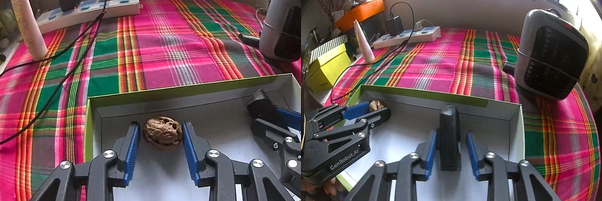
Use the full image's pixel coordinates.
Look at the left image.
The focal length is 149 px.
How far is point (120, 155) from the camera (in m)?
0.08
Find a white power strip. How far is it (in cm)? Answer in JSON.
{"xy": [88, 10], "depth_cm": 24.0}
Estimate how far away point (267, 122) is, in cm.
11.5
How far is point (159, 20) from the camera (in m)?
0.26
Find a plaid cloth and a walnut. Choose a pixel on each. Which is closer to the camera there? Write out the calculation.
Plaid cloth: pixel (160, 39), depth ≈ 21.7 cm
Walnut: pixel (162, 133), depth ≈ 10.6 cm
Compare the depths: 10.6 < 21.7
Answer: walnut
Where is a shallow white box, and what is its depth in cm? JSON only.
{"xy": [209, 97], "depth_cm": 14.1}
